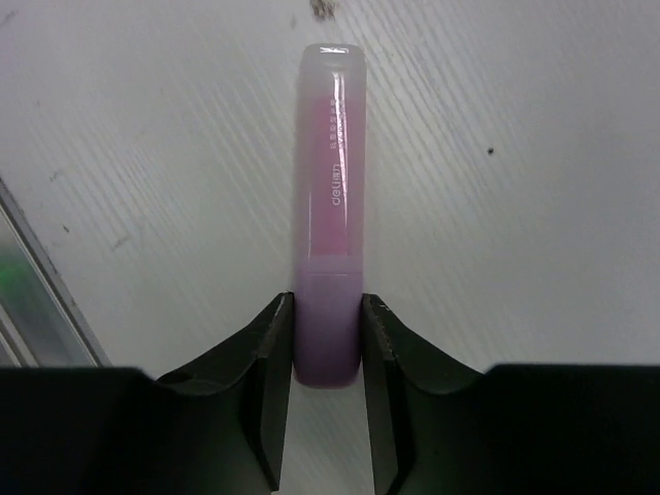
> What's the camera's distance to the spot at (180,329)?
15.3cm
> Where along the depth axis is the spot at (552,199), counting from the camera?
14.8cm
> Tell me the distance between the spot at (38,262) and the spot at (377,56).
15.0cm
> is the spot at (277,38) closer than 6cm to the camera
no
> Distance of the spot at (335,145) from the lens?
13.6cm
